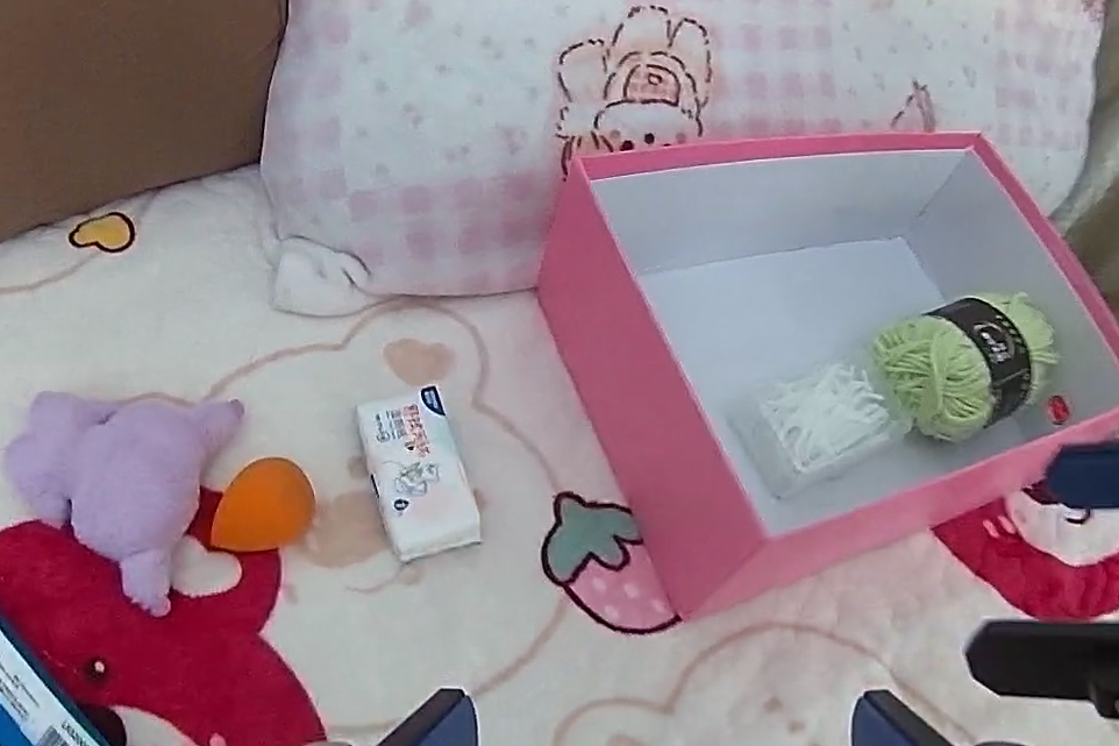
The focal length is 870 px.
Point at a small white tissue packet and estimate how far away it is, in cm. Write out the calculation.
Pixel: (419, 482)
Edges: (373, 487), (463, 461)
Apparent size = √((463 - 373)² + (487 - 461)²) = 94 px
Real size ≈ 4.5 cm
Depth = focal length · real size / apparent size = 870 · 4.5 / 94 = 41.6 cm
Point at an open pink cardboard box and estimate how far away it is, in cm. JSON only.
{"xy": [614, 392], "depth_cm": 41.7}
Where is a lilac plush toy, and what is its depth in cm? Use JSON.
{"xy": [126, 474], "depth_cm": 33.5}
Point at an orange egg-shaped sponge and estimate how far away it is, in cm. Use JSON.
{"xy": [265, 505], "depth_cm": 36.3}
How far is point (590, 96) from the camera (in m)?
0.43
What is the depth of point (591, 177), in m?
0.40
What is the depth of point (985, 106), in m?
0.55
